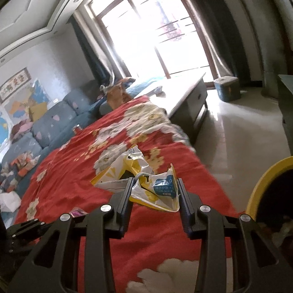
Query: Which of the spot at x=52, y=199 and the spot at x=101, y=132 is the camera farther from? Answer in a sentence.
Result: The spot at x=101, y=132 is further.
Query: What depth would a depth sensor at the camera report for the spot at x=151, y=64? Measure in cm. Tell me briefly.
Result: 221 centimeters from the camera.
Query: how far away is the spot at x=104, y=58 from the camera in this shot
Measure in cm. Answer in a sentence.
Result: The camera is 219 centimeters from the spot at x=104, y=58.
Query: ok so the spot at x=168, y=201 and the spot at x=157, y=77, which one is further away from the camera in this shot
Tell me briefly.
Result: The spot at x=157, y=77, by depth.
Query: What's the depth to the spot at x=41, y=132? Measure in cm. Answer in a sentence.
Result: That's 197 centimeters.
